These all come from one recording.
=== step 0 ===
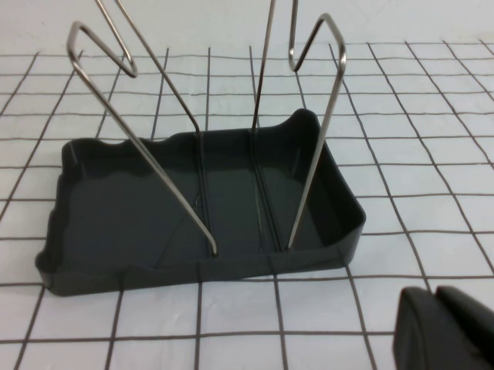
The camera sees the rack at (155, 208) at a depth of 35.5 centimetres.
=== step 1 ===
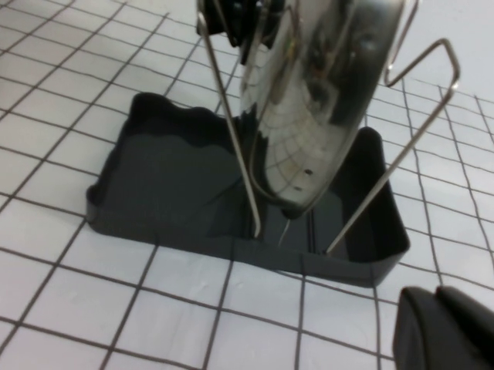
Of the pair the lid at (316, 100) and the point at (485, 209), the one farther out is the point at (485, 209).
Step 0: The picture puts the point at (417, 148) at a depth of 42.5 centimetres.
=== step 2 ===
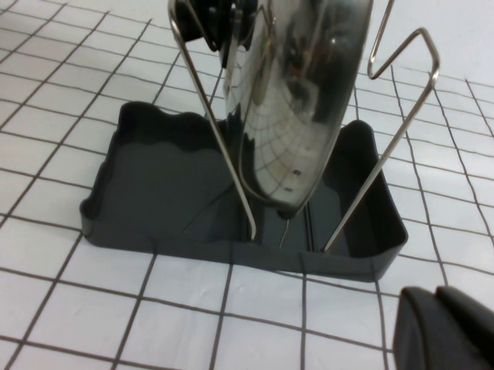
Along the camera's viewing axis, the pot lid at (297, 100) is 18.6 centimetres out.
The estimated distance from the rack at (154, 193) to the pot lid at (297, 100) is 18.2 centimetres.
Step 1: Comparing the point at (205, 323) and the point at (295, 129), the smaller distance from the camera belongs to the point at (295, 129).
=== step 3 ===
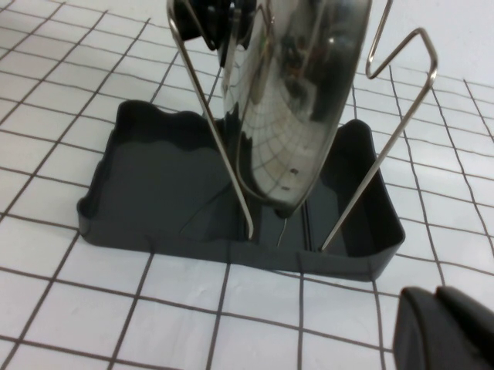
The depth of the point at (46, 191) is 32.1 centimetres.
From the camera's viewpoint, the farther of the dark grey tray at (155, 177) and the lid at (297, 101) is the dark grey tray.
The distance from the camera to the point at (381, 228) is 33.7 centimetres.
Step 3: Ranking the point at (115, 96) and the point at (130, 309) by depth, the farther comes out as the point at (115, 96).
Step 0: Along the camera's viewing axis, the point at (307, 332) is 27.9 centimetres out.
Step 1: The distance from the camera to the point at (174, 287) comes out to 27.8 centimetres.
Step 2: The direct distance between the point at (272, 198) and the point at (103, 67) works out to 29.6 centimetres.
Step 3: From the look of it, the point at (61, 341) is 24.6 centimetres from the camera.
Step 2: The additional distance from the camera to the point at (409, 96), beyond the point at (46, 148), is 17.6 centimetres.
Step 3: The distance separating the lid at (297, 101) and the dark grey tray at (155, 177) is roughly 19.3 centimetres.
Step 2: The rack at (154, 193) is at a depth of 34.2 centimetres.
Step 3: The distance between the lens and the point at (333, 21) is 16.0 centimetres.
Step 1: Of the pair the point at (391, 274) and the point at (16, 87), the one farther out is the point at (16, 87).
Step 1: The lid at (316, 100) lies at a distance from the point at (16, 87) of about 29.6 centimetres.
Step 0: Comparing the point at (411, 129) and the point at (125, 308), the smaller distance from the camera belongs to the point at (125, 308).
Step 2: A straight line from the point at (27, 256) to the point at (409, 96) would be 42.7 centimetres long.
